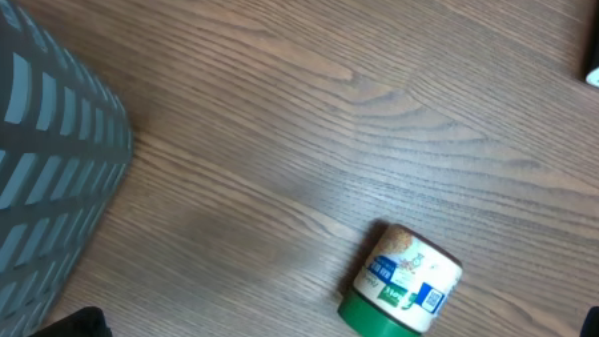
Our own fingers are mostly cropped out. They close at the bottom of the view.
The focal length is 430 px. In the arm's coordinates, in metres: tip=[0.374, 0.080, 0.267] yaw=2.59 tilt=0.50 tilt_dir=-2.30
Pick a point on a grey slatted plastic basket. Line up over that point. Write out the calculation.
Grey slatted plastic basket: at (13, 137)
Spot straight below the gripper: (288, 230)
Offset right in the image ≈ -0.104 m
Offset up in the image ≈ 0.050 m
Image right, in the arm's axes = (cos(yaw), sin(yaw)) = (cos(2.59), sin(2.59)) = (-0.852, 0.524)
Image up, in the arm's axes = (-sin(yaw), cos(yaw)) = (-0.524, -0.852)
Move = offset right · image right + offset up · image up = -0.104 · (-0.852, 0.524) + 0.050 · (-0.524, -0.852) = (0.062, -0.097) m
New position = tip + move = (0.374, 0.080) + (0.062, -0.097) = (0.436, -0.017) m
Distance to move = √(0.062² + (-0.097)²) = 0.115 m
Lined up to begin with (within 0.02 m)? 0.115 ≥ 0.02, so no
